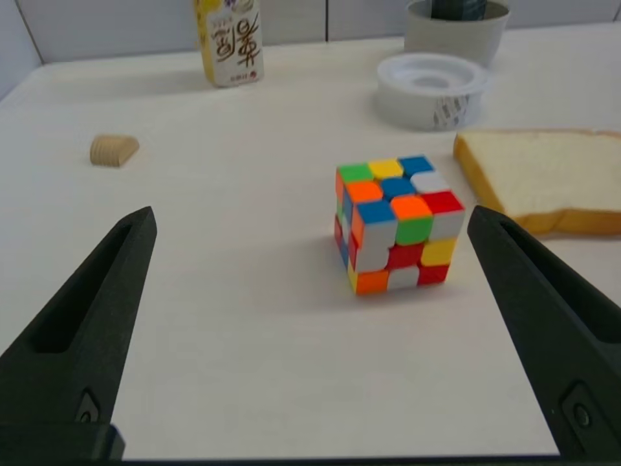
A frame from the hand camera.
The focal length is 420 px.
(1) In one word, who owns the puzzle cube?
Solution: Unknown
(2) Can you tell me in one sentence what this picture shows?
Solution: A scrambled puzzle cube sits on a white table between two dark gripper fingers, with a slice of bread, a roll of white tape, a can and a small wooden piece around it.
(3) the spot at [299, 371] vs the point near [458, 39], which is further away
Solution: Farther: the point near [458, 39]
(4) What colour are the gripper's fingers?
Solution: Dark grey or black
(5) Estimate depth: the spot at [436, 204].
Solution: 8.8 inches.
